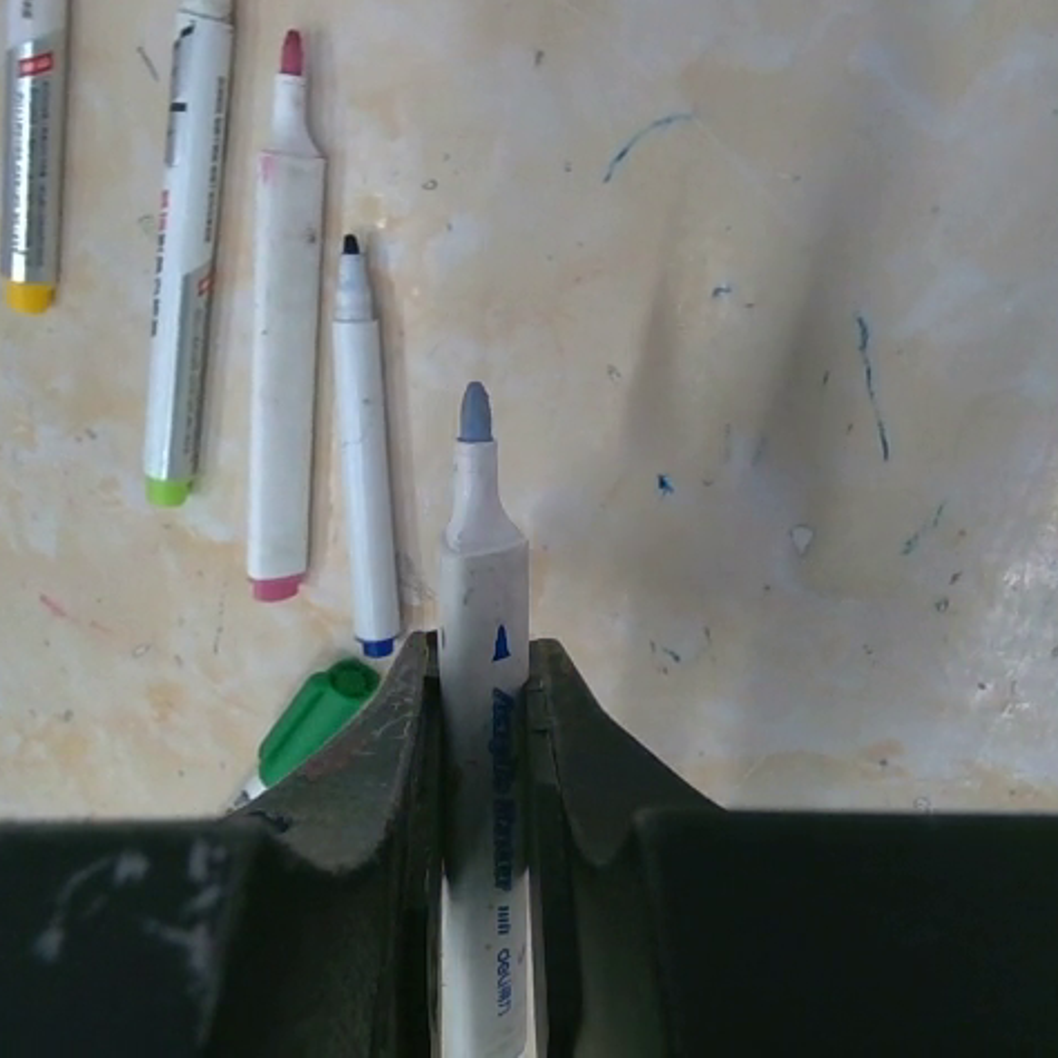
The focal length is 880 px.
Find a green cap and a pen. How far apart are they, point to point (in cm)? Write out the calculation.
Green cap: pixel (333, 695), depth ≈ 19.4 cm
Pen: pixel (204, 18), depth ≈ 15.7 cm
Gap across the image ≈ 13.0 cm
Depth gap = 19.4 − 15.7 = 3.7 cm
Distance = √(gap across the image² + depth gap²) = √(13.0² + 3.7²) = 13.5 cm
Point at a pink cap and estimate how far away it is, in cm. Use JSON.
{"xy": [268, 590], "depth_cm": 19.2}
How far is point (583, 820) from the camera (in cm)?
7.4
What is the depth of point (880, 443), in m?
0.144
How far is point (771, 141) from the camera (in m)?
0.136
